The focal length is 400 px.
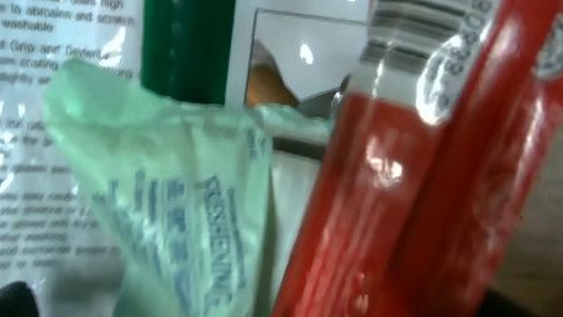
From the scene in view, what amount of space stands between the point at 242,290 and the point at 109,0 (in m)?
0.068

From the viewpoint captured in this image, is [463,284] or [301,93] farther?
[301,93]

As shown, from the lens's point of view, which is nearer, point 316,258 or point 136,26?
point 316,258

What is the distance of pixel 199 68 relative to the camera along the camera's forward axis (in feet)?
0.300

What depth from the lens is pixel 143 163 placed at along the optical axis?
0.065 metres

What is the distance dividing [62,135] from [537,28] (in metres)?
0.074

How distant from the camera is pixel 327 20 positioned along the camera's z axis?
9.1cm

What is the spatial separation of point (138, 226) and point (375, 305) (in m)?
0.039

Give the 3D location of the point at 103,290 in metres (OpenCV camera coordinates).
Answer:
(-0.048, 0.035, 0.102)

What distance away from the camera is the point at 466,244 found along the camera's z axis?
6.4 cm

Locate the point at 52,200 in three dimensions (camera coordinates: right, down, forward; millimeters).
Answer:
(-56, 10, 92)

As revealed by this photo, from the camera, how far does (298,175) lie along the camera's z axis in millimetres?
67

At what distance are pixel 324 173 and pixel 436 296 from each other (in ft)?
0.087

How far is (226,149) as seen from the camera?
0.068 metres

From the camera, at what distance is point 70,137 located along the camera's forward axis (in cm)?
6.5

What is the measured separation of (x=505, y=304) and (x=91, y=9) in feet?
0.345

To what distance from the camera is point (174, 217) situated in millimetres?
63

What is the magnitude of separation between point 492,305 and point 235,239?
0.054 meters

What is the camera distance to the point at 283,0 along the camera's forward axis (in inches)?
3.54

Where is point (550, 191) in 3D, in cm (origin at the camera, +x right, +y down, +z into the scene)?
(7.7, 1.0, 12.2)
